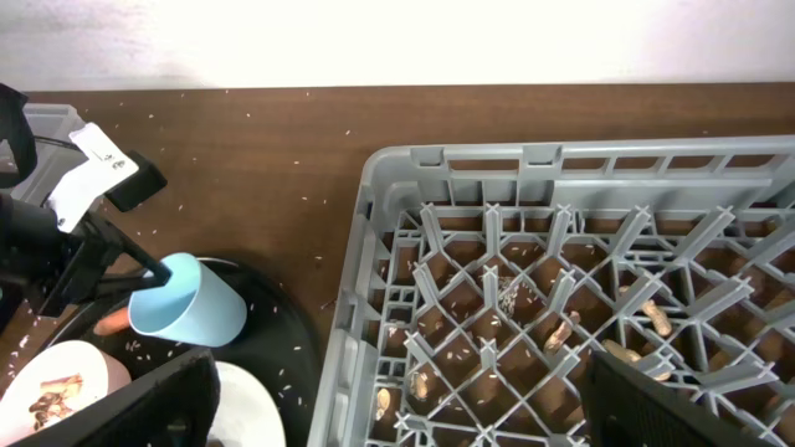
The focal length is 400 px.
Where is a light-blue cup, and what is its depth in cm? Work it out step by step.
Position in the image: (189, 311)
Endpoints: (158, 287), (224, 344)
Apparent span = sqrt((224 - 158)^2 + (344 - 287)^2) = 87 px
Physical span ≈ 8.3 cm
Depth = focal length * physical span / apparent span = 400 * 8.3 / 87 = 38.2 cm
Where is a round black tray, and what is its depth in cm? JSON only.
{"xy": [275, 352], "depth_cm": 39.7}
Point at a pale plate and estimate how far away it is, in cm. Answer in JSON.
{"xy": [246, 422], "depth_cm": 36.9}
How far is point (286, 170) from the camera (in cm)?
51.6
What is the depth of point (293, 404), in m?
0.368
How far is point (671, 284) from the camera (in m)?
0.342
